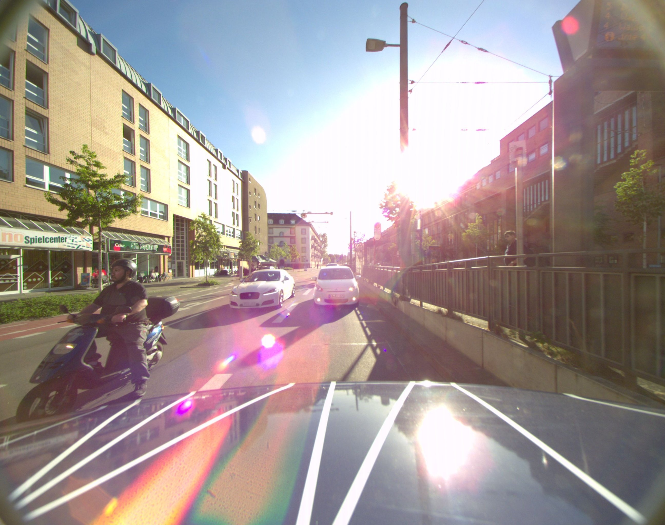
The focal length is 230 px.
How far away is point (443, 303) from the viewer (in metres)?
4.26

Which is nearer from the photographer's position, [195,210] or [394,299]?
[394,299]

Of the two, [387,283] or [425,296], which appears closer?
[425,296]

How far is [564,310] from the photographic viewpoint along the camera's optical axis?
2.02 m

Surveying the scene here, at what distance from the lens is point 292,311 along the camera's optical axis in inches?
333

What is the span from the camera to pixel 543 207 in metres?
32.0

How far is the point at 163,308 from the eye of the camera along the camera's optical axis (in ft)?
12.0

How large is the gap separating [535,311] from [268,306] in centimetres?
709

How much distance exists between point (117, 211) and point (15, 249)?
307 inches

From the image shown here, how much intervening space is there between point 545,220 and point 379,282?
1483 inches

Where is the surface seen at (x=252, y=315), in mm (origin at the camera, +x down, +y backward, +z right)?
(1753, -8045, -2814)

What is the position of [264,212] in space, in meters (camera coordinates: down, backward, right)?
(-12.37, -54.83, -16.39)

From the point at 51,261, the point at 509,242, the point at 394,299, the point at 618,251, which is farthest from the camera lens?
the point at 618,251

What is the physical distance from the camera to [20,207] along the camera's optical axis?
12908 mm

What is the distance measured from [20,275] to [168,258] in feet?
40.7

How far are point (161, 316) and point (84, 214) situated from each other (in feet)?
37.2

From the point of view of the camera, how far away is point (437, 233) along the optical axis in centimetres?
6150

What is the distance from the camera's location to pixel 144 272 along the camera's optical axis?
22305mm

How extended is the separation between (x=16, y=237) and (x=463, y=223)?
187ft

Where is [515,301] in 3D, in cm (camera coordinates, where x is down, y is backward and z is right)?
(41, -259, 201)

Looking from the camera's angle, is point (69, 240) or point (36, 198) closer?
point (36, 198)

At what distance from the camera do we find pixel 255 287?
28.0 ft

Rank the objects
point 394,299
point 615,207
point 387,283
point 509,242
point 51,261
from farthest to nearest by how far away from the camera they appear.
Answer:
1. point 51,261
2. point 615,207
3. point 387,283
4. point 394,299
5. point 509,242
